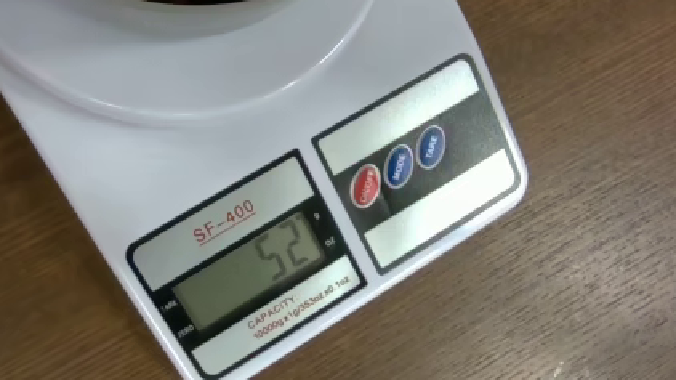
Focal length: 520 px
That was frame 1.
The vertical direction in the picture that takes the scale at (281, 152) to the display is down.
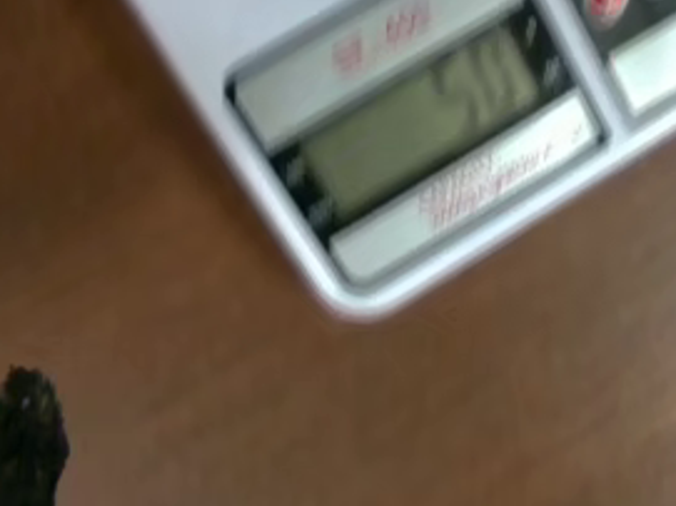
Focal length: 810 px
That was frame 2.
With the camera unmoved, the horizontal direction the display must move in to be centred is left.
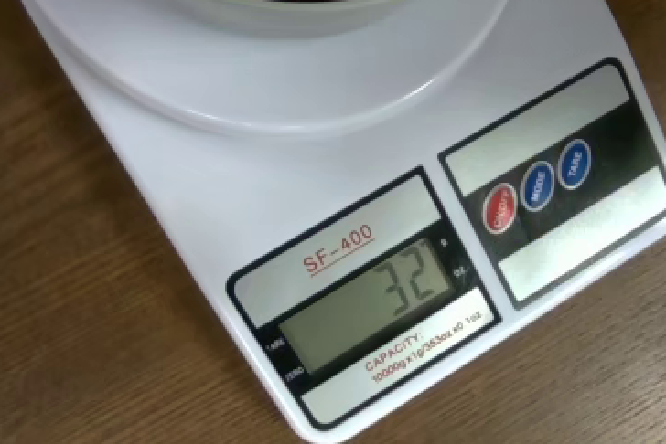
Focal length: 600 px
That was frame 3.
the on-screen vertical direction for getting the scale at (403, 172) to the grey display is down
